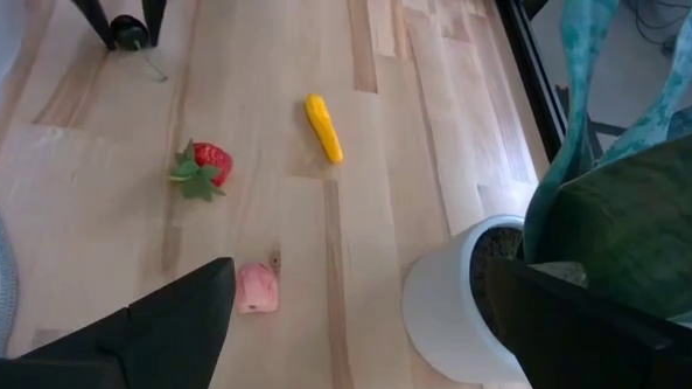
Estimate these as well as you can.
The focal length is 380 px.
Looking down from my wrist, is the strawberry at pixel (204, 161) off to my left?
Yes.

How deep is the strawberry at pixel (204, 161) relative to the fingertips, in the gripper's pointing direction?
Approx. 5 in.

